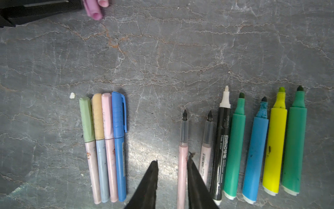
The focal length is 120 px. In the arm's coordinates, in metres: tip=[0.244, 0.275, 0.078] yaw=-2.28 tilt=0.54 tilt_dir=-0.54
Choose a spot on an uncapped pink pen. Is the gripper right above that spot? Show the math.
Uncapped pink pen: pixel (182, 162)
Going straight down, the gripper lands at: (174, 142)
Gap right in the picture ≈ 0.009 m
Gap up in the picture ≈ -0.021 m
Picture right, in the arm's axes = (cos(yaw), sin(yaw)) = (cos(-2.28), sin(-2.28)) = (-0.651, -0.759)
Picture up, in the arm's axes = (-sin(yaw), cos(yaw)) = (0.759, -0.651)
Move = gap right * picture right + gap up * picture up = 0.009 * (-0.651, -0.759) + (-0.021) * (0.759, -0.651) = (-0.022, 0.007) m
Goal = tip + move = (0.244, 0.275) + (-0.022, 0.007) = (0.222, 0.282) m
Length of the move = sqrt((-0.022)^2 + 0.007^2) = 0.023 m
Lined up (within 0.02 m)? 0.023 >= 0.02, so no
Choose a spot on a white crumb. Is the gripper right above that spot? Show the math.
White crumb: pixel (72, 95)
Going straight down, the gripper lands at: (174, 142)
Gap right in the picture ≈ -0.151 m
Gap up in the picture ≈ 0.063 m
Picture right, in the arm's axes = (cos(yaw), sin(yaw)) = (cos(-2.28), sin(-2.28)) = (-0.651, -0.759)
Picture up, in the arm's axes = (-sin(yaw), cos(yaw)) = (0.759, -0.651)
Move = gap right * picture right + gap up * picture up = -0.151 * (-0.651, -0.759) + 0.063 * (0.759, -0.651) = (0.146, 0.074) m
Goal = tip + move = (0.244, 0.275) + (0.146, 0.074) = (0.390, 0.349) m
Length of the move = sqrt(0.146^2 + 0.074^2) = 0.164 m
Lined up (within 0.02 m)? 0.164 >= 0.02, so no
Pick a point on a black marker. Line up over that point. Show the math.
Black marker: pixel (221, 144)
Going straight down, the gripper lands at: (174, 142)
Gap right in the picture ≈ 0.057 m
Gap up in the picture ≈ 0.003 m
Picture right, in the arm's axes = (cos(yaw), sin(yaw)) = (cos(-2.28), sin(-2.28)) = (-0.651, -0.759)
Picture up, in the arm's axes = (-sin(yaw), cos(yaw)) = (0.759, -0.651)
Move = gap right * picture right + gap up * picture up = 0.057 * (-0.651, -0.759) + 0.003 * (0.759, -0.651) = (-0.035, -0.045) m
Goal = tip + move = (0.244, 0.275) + (-0.035, -0.045) = (0.209, 0.230) m
Length of the move = sqrt((-0.035)^2 + (-0.045)^2) = 0.057 m
Lined up before the move (within 0.02 m)? 0.057 >= 0.02, so no
